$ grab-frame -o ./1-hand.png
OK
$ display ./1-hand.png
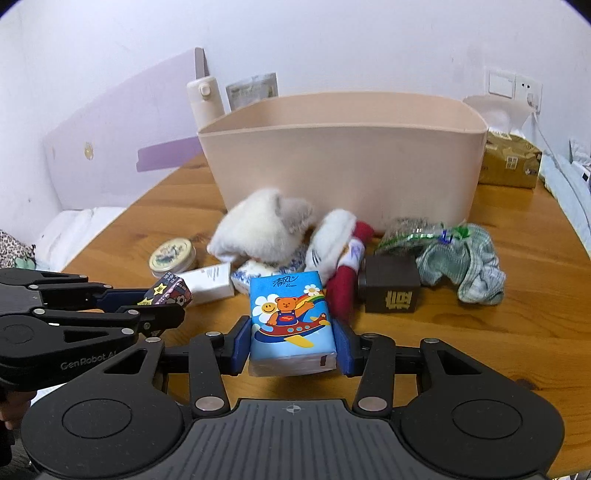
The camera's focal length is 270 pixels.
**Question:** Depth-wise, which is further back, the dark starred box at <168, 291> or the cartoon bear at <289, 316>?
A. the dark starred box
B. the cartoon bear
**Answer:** A

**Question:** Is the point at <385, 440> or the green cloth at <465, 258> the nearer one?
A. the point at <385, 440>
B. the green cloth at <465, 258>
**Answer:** A

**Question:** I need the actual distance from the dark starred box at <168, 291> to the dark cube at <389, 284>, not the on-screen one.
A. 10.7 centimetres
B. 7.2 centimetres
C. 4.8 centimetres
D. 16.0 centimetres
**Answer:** D

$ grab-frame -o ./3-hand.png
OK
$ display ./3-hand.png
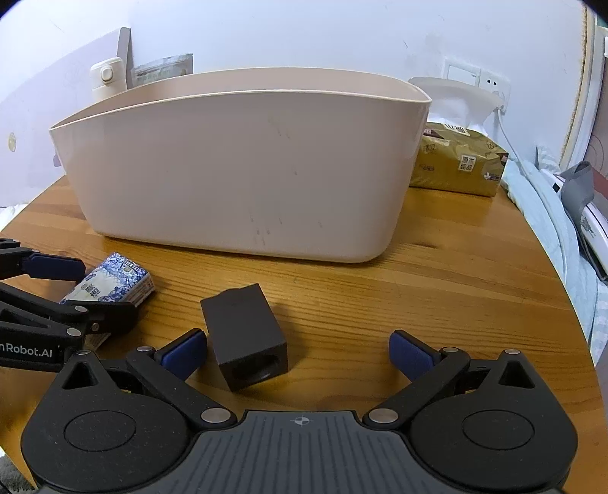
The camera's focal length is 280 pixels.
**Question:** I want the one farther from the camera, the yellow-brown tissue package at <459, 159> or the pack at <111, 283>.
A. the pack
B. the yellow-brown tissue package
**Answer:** B

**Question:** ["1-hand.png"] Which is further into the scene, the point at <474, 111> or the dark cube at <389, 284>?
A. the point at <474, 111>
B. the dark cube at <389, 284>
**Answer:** A

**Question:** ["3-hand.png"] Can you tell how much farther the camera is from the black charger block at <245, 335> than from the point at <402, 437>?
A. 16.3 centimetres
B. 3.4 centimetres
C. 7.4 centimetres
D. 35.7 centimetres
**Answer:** C

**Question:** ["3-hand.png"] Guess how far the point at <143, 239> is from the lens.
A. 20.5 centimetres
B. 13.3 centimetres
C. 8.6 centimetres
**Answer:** A

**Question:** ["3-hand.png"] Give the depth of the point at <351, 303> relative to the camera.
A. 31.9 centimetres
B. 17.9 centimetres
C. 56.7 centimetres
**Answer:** B

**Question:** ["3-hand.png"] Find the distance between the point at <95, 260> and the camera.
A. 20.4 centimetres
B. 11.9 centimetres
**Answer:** A

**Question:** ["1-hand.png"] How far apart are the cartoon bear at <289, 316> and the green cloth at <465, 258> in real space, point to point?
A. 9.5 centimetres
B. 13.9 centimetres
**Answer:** B

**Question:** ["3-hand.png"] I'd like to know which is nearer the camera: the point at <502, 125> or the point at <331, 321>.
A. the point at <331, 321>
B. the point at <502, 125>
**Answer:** A

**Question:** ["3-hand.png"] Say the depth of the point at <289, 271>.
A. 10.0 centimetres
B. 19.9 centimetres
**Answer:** B

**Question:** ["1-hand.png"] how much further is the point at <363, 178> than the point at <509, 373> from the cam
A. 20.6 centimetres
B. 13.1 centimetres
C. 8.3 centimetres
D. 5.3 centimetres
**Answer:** C

